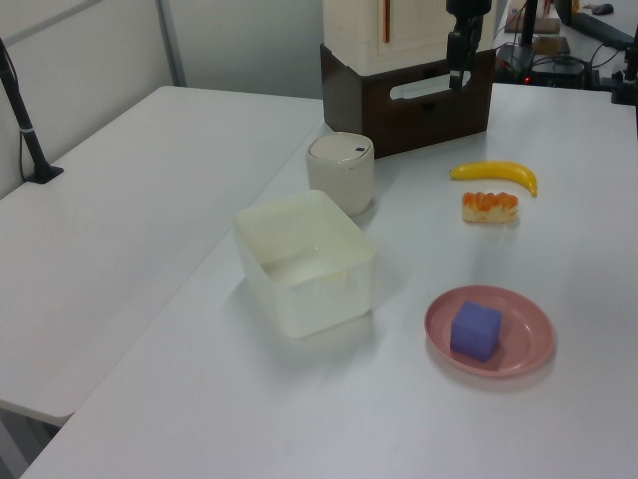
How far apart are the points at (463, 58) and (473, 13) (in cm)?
7.3
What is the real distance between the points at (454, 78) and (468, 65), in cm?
8.5
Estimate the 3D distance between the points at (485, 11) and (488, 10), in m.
0.008
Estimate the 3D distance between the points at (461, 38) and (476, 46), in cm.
11.6
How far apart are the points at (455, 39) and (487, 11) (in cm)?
7.2
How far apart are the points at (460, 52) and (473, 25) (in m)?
0.068
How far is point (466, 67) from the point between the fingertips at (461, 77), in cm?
3.6
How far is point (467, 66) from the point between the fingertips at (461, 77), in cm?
3.6
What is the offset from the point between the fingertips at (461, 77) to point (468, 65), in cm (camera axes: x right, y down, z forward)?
1.7, -2.7, 1.8
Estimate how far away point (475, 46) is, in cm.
107.7
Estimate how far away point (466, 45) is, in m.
1.025
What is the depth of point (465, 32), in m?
0.994
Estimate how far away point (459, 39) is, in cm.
97.7
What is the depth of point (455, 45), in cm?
98.6
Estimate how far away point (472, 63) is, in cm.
110.0
